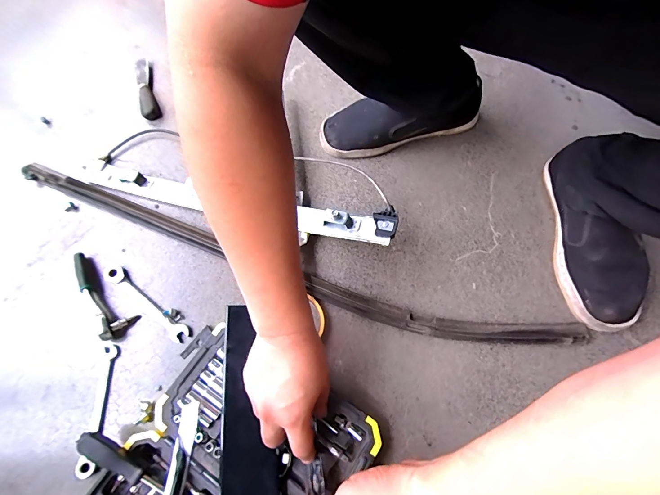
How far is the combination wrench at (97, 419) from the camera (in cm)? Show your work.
Opposite edges: (115, 344), (83, 479)
Real size parallel to the image plane ≈ 18.2 cm
Size in the image = √((115 − 83)² + (479 − 344)²) = 139 px
Focal length ≈ 320 px
Distance = focal length × real size ÷ size in the image = 320 × 18.2 ÷ 139 = 41.9 cm
